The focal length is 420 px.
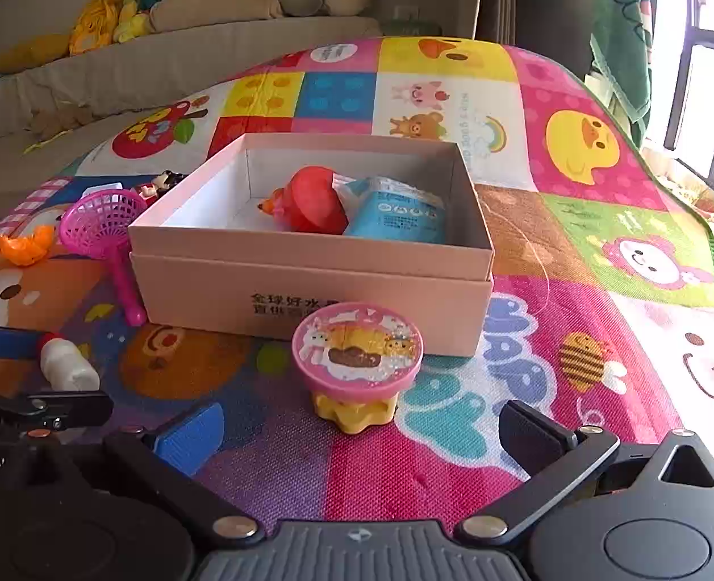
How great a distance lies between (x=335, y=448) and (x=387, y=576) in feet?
0.47

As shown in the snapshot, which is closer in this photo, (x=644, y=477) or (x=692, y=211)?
(x=644, y=477)

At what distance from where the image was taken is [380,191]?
0.29 metres

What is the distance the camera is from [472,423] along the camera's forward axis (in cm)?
19.7

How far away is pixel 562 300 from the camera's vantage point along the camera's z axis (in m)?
0.28

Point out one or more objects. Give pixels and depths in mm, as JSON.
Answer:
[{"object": "pink-topped yellow toy stool", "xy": [358, 364], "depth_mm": 170}, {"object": "blue pouch", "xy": [400, 213], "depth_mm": 276}, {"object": "pink cardboard box", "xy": [309, 281], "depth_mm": 215}, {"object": "red toy", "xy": [318, 202], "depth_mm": 320}]

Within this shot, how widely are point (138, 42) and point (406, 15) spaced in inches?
36.31

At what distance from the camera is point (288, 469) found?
0.17 m

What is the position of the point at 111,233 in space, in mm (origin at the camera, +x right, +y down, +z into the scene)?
(-219, -52, 331)

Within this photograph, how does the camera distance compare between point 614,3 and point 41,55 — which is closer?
point 614,3

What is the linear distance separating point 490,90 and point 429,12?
92.1 centimetres

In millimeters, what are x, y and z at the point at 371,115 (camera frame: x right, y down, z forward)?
(19, -223, 509)

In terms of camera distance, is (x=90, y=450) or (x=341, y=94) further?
(x=341, y=94)

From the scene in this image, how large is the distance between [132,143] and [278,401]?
470 millimetres

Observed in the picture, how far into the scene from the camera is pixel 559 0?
0.83 m

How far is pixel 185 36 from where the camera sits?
3.681 feet

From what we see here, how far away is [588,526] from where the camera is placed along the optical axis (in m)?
0.05

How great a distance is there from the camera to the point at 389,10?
118.9cm
